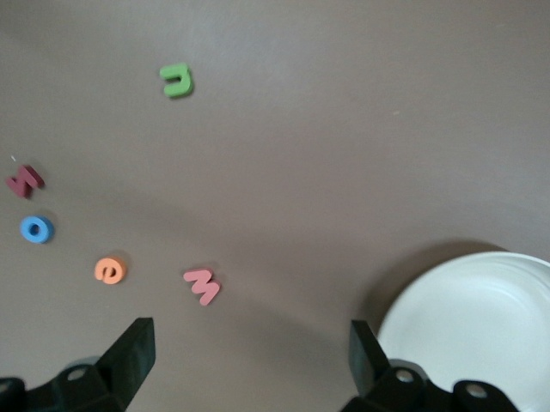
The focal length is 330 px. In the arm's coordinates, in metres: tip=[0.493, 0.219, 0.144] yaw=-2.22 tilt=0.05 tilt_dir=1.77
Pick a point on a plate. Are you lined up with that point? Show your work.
Plate: at (470, 319)
Going straight down, the gripper lands at: (268, 247)
Gap right in the picture: about 0.187 m
Gap up in the picture: about -0.070 m
Picture right, in the arm's axes = (cos(yaw), sin(yaw)) = (cos(-2.22), sin(-2.22)) = (-0.605, -0.797)
Picture up, in the arm's axes = (-sin(yaw), cos(yaw)) = (0.797, -0.605)
Move = gap right * picture right + gap up * picture up = 0.187 * (-0.605, -0.797) + (-0.070) * (0.797, -0.605) = (-0.169, -0.107) m
New position = tip + move = (0.493, 0.219) + (-0.169, -0.107) = (0.324, 0.112) m
Distance to move = sqrt((-0.169)^2 + (-0.107)^2) = 0.200 m
Lined up (within 0.02 m)? 0.200 >= 0.02, so no
